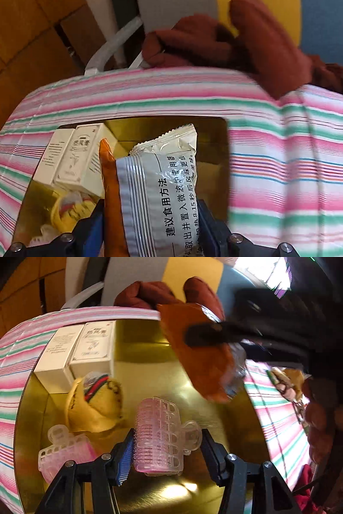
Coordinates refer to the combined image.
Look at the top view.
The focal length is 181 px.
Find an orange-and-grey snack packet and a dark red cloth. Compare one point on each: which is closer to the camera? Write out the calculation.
Orange-and-grey snack packet: at (151, 198), depth ≈ 9.7 cm
Dark red cloth: at (239, 44), depth ≈ 27.8 cm
Comparison: 9.7 < 27.8
Answer: orange-and-grey snack packet
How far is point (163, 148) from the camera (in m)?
0.129
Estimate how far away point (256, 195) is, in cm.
18.4
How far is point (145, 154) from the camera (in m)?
0.112
